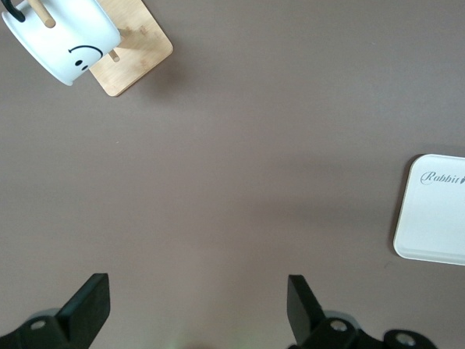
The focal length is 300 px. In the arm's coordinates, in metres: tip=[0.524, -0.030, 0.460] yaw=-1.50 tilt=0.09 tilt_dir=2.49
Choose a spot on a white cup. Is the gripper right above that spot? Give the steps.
White cup: pixel (67, 48)
Where the gripper would land: (225, 172)
Offset right in the image: about -0.159 m
Offset up in the image: about 0.177 m
Image right, in the arm's axes = (cos(yaw), sin(yaw)) = (cos(-1.50), sin(-1.50)) = (0.071, -0.997)
Image up, in the arm's axes = (-sin(yaw), cos(yaw)) = (0.997, 0.071)
Move = offset right * image right + offset up * image up = -0.159 * (0.071, -0.997) + 0.177 * (0.997, 0.071) = (0.165, 0.171) m
New position = tip + move = (0.524, -0.030) + (0.165, 0.171) = (0.689, 0.141) m
Length of the move = sqrt(0.165^2 + 0.171^2) = 0.238 m
Lined up (within 0.02 m)? 0.238 >= 0.02, so no
